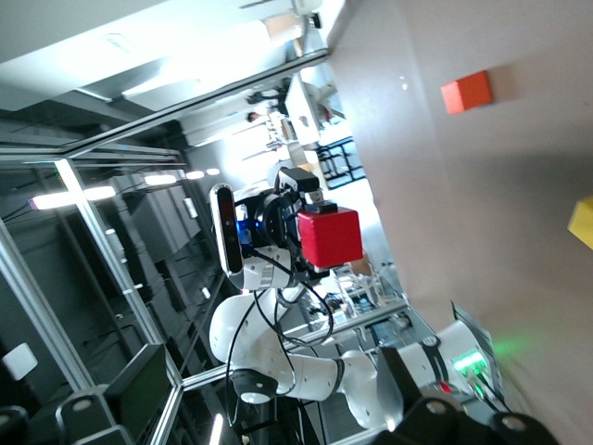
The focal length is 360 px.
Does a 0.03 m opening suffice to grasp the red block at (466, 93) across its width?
no
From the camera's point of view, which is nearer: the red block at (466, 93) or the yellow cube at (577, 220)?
Of the red block at (466, 93) and the yellow cube at (577, 220), the shallower in depth is the yellow cube.
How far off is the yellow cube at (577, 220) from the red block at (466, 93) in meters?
The vector from the red block at (466, 93) to the yellow cube at (577, 220) has a length of 0.257 m.
